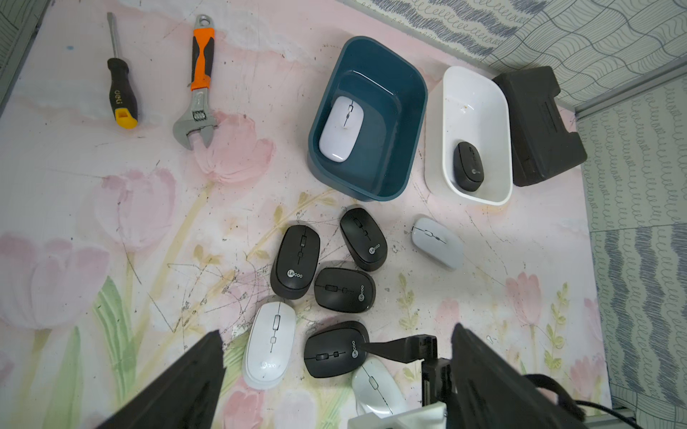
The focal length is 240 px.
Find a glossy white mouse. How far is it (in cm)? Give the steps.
Location: (380, 398)
Opposite edges: (354, 393), (395, 382)
Apparent size = sqrt((395 - 354)^2 + (393 - 382)^2) = 42 px
True size: about 6.3 cm
Depth = focal length * true size / apparent size = 240 * 6.3 / 42 = 36.0 cm
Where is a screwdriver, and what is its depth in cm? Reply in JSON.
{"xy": [122, 99], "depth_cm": 29.8}
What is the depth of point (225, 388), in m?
0.306
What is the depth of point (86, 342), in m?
0.269
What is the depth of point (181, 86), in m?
0.347
